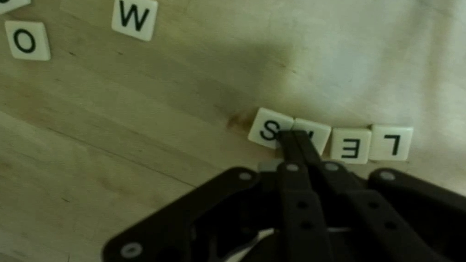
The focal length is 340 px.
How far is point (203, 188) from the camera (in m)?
0.11
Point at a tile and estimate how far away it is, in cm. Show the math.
Pixel: (391, 137)
Edges: (372, 141), (410, 145)
Size in pixels = sqrt((410 - 372)^2 + (145 - 141)^2) = 38 px
True size: about 1.9 cm
Distance from the camera = focal length * true size / size in pixels = 340 * 1.9 / 38 = 17.0 cm
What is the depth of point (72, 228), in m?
0.22
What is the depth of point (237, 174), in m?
0.12
